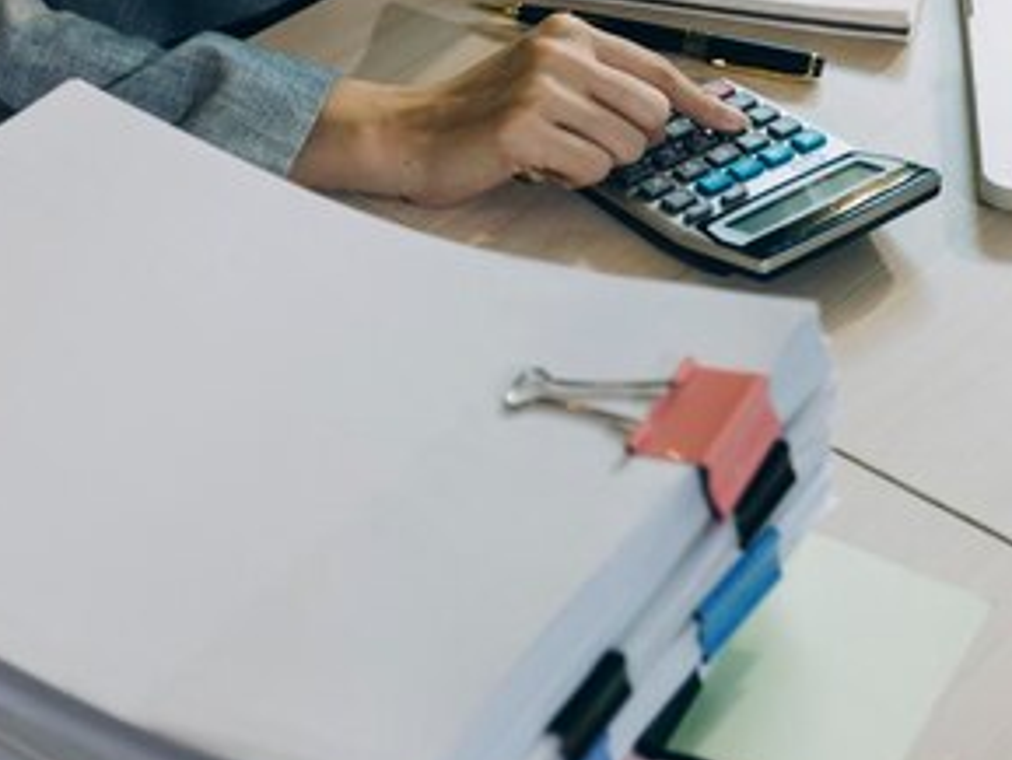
Input: Edge to edge, how wide is the black pen? I need it in cm. Roughly is fine. Don't use digits.
Output: one centimetre
Input: So how far is the black pen at (684, 43) from the calculator at (758, 187)? I need it in cm. Roughly is fine. Don't use digits.
Output: thirteen centimetres
